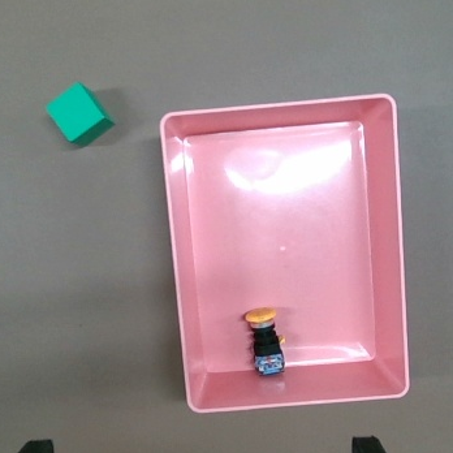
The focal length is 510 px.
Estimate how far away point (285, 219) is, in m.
0.621
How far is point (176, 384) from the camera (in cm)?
65.1
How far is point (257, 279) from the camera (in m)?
0.632
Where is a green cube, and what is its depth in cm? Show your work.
Position in the image: (80, 116)
Endpoints: (61, 129), (97, 102)
Span in the image = sqrt((97 - 61)^2 + (129 - 102)^2) = 45 px
Real span: about 5.2 cm
Distance = focal length * real span / span in the image = 510 * 5.2 / 45 = 58.9 cm
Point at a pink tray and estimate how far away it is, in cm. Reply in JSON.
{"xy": [284, 211], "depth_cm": 62.0}
